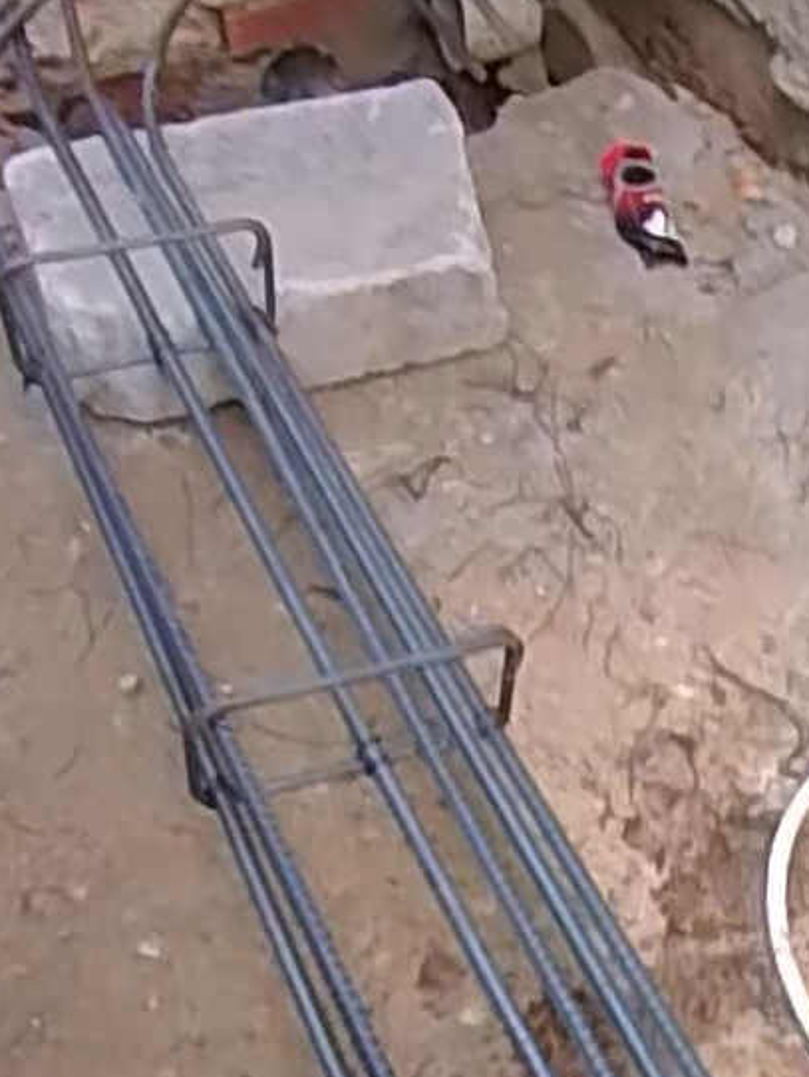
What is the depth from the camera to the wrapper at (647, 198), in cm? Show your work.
Edge pixels: (616, 142), (659, 265)
Physical size parallel to the image plane ≈ 9.1 cm
Size in pixels = √((659 − 616)² + (265 − 142)²) = 130 px
Focal length ≈ 1530 px
Distance = focal length × physical size / size in pixels = 1530 × 9.1 / 130 = 107.1 cm
